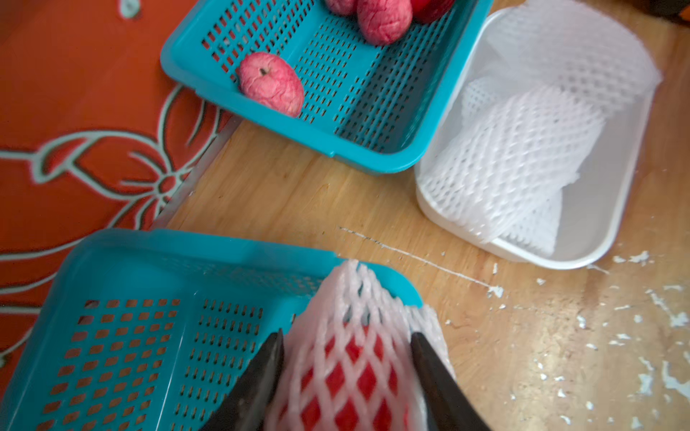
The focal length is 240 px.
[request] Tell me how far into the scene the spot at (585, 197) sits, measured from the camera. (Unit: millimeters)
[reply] It's 214 millimeters away.
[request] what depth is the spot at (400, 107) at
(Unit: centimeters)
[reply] 30.6 centimeters or so.
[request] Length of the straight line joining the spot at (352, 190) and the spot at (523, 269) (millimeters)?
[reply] approx 194 millimeters
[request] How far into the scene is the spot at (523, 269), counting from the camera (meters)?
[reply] Looks like 0.246 meters.
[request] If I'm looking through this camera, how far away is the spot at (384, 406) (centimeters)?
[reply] That's 6.9 centimeters.
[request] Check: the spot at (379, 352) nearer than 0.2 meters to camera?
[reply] yes
